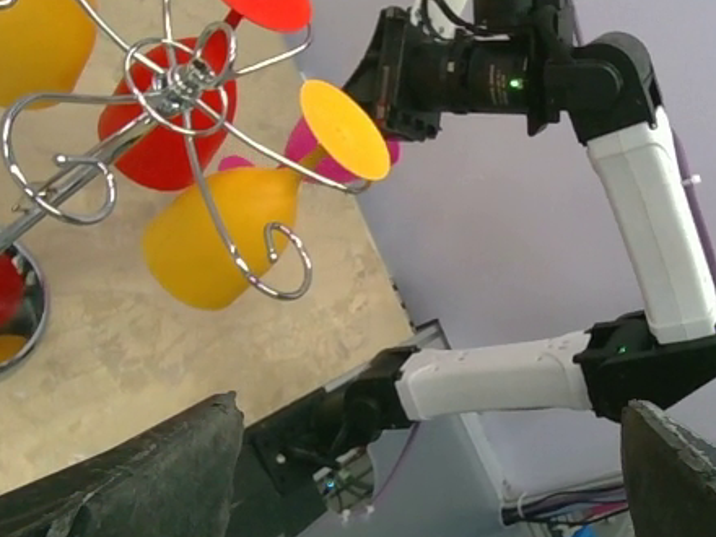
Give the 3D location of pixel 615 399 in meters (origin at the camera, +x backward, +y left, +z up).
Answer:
(-0.557, -0.216, -0.110)

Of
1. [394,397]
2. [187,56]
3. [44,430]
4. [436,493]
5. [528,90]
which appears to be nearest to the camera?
[187,56]

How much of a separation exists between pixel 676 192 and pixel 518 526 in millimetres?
664

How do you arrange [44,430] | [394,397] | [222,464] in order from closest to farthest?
[222,464] < [44,430] < [394,397]

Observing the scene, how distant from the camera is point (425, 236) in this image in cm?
101.7

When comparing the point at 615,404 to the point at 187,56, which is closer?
the point at 187,56

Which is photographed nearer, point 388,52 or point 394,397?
point 388,52

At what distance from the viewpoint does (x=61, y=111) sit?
724 millimetres

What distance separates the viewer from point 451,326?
102.2 centimetres

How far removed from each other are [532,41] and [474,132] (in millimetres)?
441

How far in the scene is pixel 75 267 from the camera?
671 mm

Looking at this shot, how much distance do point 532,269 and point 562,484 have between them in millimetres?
315

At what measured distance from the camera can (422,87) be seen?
1.825 feet

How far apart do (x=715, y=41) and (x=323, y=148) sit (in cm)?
55.5

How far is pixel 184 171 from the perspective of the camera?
21.49 inches

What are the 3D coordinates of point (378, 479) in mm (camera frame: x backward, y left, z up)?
(-838, -27, -254)

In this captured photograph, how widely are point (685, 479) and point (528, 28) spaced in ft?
1.49

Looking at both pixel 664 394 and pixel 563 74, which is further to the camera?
pixel 664 394

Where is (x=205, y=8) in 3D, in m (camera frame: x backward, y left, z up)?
(-0.934, 0.187, 0.327)

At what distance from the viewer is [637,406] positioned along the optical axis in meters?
0.13

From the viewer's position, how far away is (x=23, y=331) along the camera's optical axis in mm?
598

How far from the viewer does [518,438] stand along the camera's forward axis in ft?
3.24

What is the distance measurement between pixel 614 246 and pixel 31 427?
2.139ft
